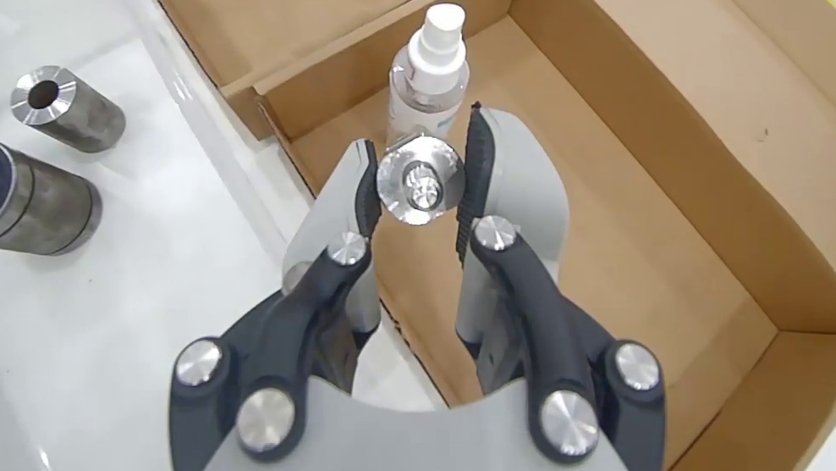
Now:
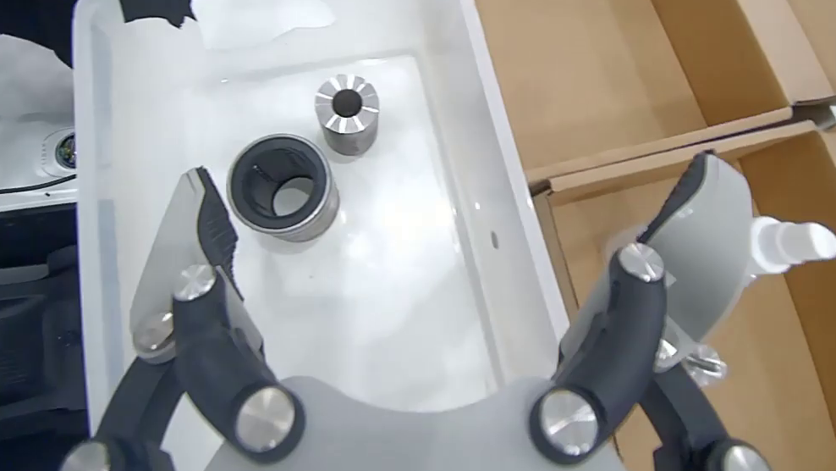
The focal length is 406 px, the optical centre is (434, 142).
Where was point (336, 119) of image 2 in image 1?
[32, 113]
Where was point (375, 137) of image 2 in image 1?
[122, 122]
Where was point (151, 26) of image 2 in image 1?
out of view
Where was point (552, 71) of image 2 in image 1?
out of view
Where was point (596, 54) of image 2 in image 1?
out of view
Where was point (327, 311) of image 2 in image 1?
[115, 307]
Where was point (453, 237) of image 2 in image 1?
[231, 189]
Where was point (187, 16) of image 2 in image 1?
out of view
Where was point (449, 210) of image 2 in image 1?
[220, 165]
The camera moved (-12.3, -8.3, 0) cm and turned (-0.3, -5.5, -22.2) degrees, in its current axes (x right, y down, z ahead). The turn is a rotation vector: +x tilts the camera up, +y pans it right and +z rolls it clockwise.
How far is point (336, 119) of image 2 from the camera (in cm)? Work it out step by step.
Same point in image 1: (32, 113)
Lens distortion: too large to triangulate
Estimated depth ≈ 23.8 cm
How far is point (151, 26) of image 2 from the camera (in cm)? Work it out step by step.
Same point in image 1: out of view, so can't triangulate
Estimated depth ≈ 22.0 cm
